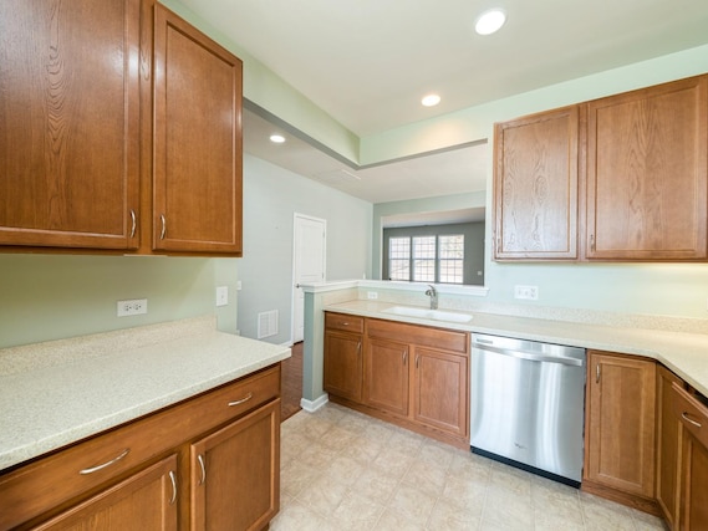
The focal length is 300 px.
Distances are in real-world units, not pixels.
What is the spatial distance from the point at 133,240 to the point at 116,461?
761 mm

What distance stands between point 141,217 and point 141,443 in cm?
82

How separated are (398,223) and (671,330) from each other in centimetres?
667

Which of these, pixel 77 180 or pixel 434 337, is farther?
pixel 434 337

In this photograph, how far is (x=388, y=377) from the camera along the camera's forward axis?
7.87ft

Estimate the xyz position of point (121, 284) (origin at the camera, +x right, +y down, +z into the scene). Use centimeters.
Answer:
(-115, 9, 146)

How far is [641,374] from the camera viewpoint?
1593mm

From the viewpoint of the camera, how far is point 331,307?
8.79ft

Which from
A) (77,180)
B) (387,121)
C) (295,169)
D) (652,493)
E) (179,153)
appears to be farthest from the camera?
(295,169)

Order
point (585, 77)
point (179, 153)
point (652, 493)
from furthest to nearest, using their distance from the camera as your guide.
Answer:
point (585, 77), point (652, 493), point (179, 153)

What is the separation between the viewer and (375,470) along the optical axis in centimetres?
193

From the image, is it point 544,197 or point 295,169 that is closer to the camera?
point 544,197

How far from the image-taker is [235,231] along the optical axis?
5.09 feet

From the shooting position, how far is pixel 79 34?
3.40 ft

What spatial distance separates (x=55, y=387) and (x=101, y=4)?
140 centimetres

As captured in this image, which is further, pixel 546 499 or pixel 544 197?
pixel 544 197

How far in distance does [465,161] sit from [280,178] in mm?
2498

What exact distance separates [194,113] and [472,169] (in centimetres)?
383

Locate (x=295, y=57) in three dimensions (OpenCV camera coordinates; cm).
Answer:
(-38, -134, 191)

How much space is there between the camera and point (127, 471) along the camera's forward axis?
93cm

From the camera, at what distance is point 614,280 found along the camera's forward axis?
2.09m

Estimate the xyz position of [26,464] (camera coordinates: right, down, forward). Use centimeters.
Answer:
(-83, 51, 75)

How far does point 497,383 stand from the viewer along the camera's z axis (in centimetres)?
196
